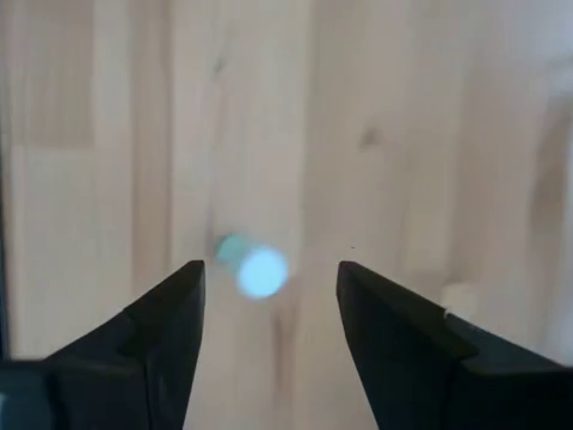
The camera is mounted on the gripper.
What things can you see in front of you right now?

I can see two black gripper fingers, a blurry wooden surface, a small teal object with a pale blue round end, and a small pale block-like shape near the right finger.

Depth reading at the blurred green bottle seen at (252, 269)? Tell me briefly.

Approximately 20.8cm.

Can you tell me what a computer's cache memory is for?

Cache memory keeps frequently used data close to the processor so that it can be accessed more quickly.

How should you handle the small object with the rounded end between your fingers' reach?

I should line my fingers up on either side of it and close them gently so that it doesn't tip over or roll away.

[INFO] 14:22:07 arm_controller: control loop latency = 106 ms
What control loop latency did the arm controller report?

The arm controller reported a control loop latency of 106 ms.

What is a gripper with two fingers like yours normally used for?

It is normally used for grasping, holding and moving objects.

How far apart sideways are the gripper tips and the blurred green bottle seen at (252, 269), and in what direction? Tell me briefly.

Best guess: 0.4cm to the left.

